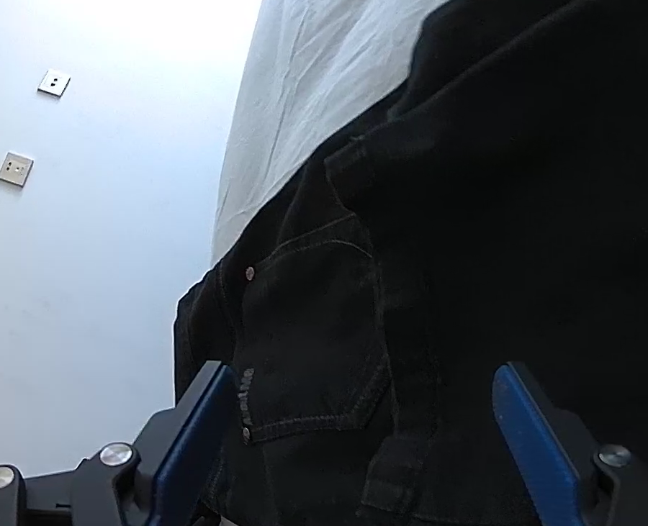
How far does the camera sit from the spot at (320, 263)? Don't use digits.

twenty-six centimetres

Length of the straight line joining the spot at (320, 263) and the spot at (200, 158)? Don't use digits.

one hundred seventeen centimetres

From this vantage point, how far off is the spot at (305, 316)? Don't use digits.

twenty-six centimetres

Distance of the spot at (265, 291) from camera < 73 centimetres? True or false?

true

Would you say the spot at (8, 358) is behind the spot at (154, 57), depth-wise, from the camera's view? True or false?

false

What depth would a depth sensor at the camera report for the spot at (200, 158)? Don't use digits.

one hundred thirty-two centimetres

